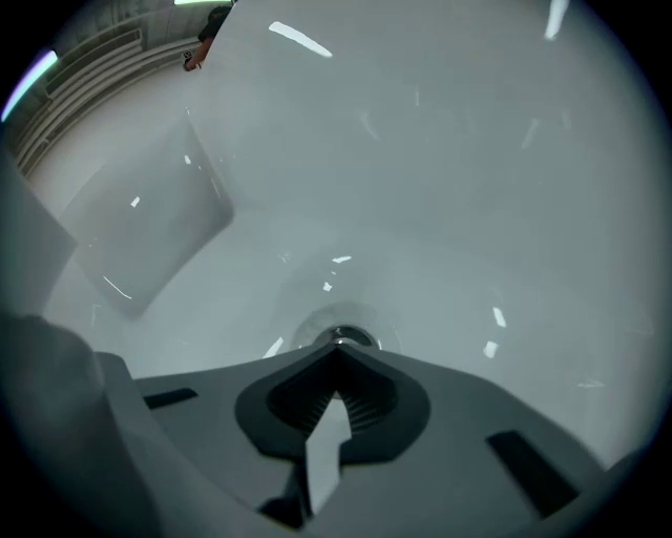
**Depth estimate for the point at x=215, y=207, please.**
About 15.3 inches

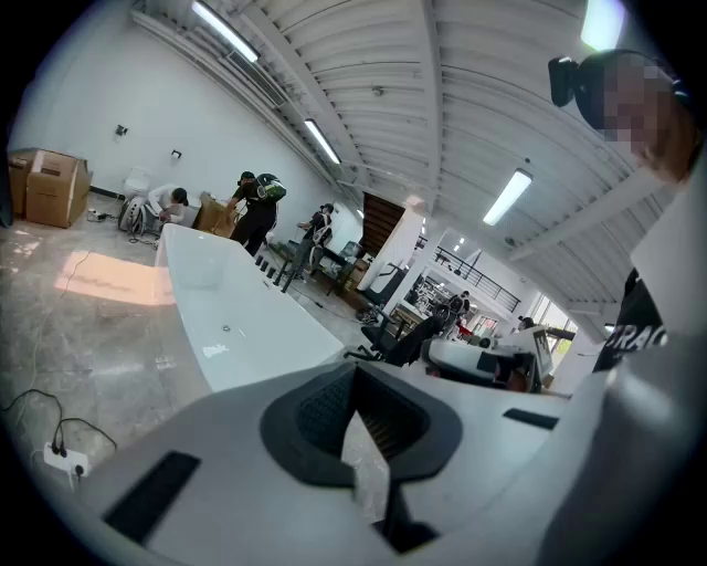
**Depth estimate for the point at x=444, y=350, please.**
About 5.6 inches

